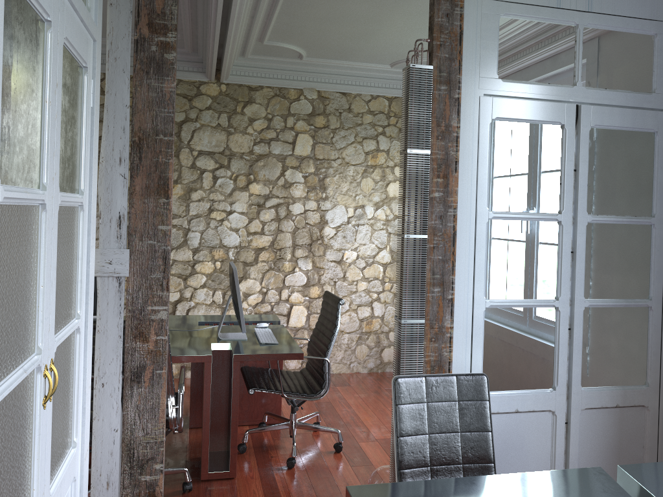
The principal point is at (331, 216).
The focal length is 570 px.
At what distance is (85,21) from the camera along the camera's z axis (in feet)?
6.21

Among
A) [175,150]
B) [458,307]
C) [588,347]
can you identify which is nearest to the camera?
[458,307]

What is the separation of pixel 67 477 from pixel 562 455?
2291 millimetres

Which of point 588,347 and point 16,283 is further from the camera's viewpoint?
point 588,347

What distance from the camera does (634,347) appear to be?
9.80 ft

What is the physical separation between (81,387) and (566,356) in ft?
7.34

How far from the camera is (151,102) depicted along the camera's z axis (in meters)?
2.50

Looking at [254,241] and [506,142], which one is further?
[254,241]

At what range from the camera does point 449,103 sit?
107 inches

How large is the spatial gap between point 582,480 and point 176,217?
4.13m

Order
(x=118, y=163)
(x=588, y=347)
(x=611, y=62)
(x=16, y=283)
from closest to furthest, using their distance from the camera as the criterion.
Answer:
(x=16, y=283) < (x=118, y=163) < (x=588, y=347) < (x=611, y=62)

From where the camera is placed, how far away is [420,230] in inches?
106

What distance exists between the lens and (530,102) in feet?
9.25

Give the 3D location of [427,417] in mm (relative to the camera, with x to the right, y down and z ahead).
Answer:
(394, 825, 2349)

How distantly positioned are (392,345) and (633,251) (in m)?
3.18

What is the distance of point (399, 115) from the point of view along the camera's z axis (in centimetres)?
579

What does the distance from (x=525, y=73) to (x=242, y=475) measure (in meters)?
3.56

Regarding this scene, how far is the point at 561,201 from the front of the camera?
288cm

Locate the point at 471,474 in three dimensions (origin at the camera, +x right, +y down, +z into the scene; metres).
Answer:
(0.57, 1.05, 2.33)

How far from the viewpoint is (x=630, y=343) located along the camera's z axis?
2.98 m

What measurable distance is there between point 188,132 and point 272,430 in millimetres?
2829

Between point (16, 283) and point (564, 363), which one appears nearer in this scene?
point (16, 283)

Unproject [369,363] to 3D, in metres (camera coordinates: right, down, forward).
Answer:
(0.38, 1.47, 5.74)
